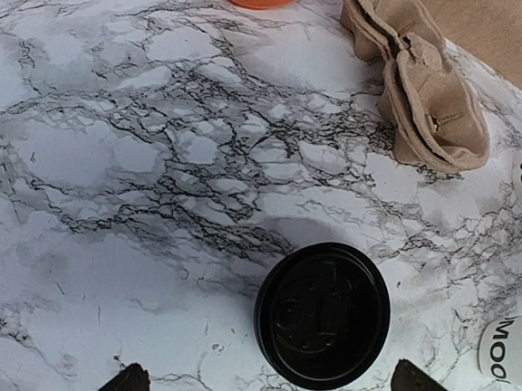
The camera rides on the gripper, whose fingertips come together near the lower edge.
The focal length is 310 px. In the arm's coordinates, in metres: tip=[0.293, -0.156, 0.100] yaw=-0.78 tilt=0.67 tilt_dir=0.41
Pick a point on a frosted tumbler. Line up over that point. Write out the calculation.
Frosted tumbler: pixel (516, 343)
Going straight down, the gripper lands at: (227, 335)
Error right in the image ≈ 0.238 m
Error up in the image ≈ -0.036 m
Image right, in the arm's axes = (cos(yaw), sin(yaw)) = (cos(-0.78), sin(-0.78)) = (0.711, -0.703)
Image up, in the arm's axes = (-sin(yaw), cos(yaw)) = (0.703, 0.711)
Move = error right × image right + error up × image up = 0.238 × (0.711, -0.703) + (-0.036) × (0.703, 0.711) = (0.144, -0.193) m
New position = tip + move = (0.293, -0.156) + (0.144, -0.193) = (0.437, -0.349) m
Length of the move = √(0.144² + (-0.193)²) = 0.241 m
Lined up before moving (within 0.02 m)? 0.241 ≥ 0.02, so no
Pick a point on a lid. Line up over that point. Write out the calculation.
Lid: pixel (322, 308)
Going straight down, the gripper lands at: (227, 335)
Error right in the image ≈ 0.059 m
Error up in the image ≈ 0.017 m
Image right, in the arm's axes = (cos(yaw), sin(yaw)) = (cos(-0.78), sin(-0.78)) = (0.711, -0.703)
Image up, in the arm's axes = (-sin(yaw), cos(yaw)) = (0.703, 0.711)
Move = error right × image right + error up × image up = 0.059 × (0.711, -0.703) + 0.017 × (0.703, 0.711) = (0.054, -0.029) m
New position = tip + move = (0.293, -0.156) + (0.054, -0.029) = (0.347, -0.185) m
Length of the move = √(0.054² + (-0.029)²) = 0.061 m
Lined up before moving (within 0.02 m)? 0.061 ≥ 0.02, so no
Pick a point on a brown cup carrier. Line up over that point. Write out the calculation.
Brown cup carrier: pixel (427, 100)
Going straight down, the gripper lands at: (227, 335)
Error right in the image ≈ 0.183 m
Error up in the image ≈ 0.196 m
Image right, in the arm's axes = (cos(yaw), sin(yaw)) = (cos(-0.78), sin(-0.78)) = (0.711, -0.703)
Image up, in the arm's axes = (-sin(yaw), cos(yaw)) = (0.703, 0.711)
Move = error right × image right + error up × image up = 0.183 × (0.711, -0.703) + 0.196 × (0.703, 0.711) = (0.268, 0.011) m
New position = tip + move = (0.293, -0.156) + (0.268, 0.011) = (0.561, -0.145) m
Length of the move = √(0.268² + 0.011²) = 0.268 m
Lined up before moving (within 0.02 m)? 0.268 ≥ 0.02, so no
